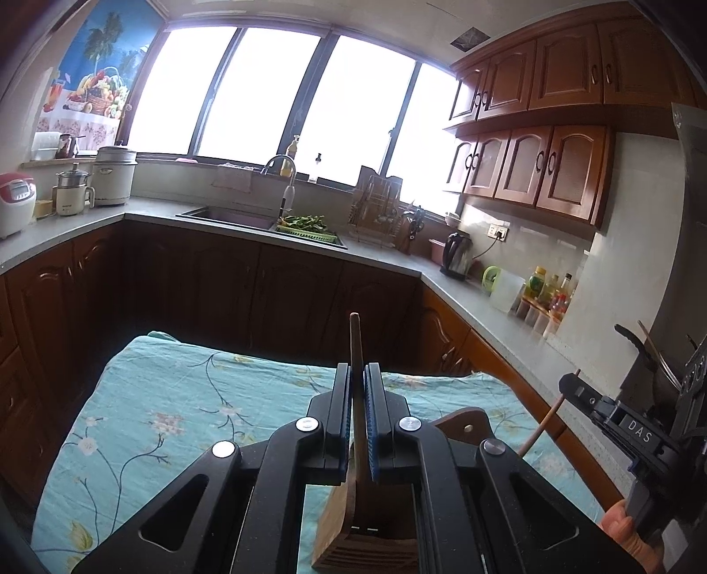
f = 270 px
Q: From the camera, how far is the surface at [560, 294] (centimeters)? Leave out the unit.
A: 97.2
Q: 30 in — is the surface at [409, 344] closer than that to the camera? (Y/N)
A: N
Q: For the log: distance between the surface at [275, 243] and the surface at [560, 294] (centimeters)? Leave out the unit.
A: 124.4
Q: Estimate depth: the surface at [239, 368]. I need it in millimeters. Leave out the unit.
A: 364
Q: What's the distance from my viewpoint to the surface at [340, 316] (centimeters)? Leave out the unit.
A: 123.0
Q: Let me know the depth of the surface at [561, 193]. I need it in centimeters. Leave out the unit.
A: 80.5
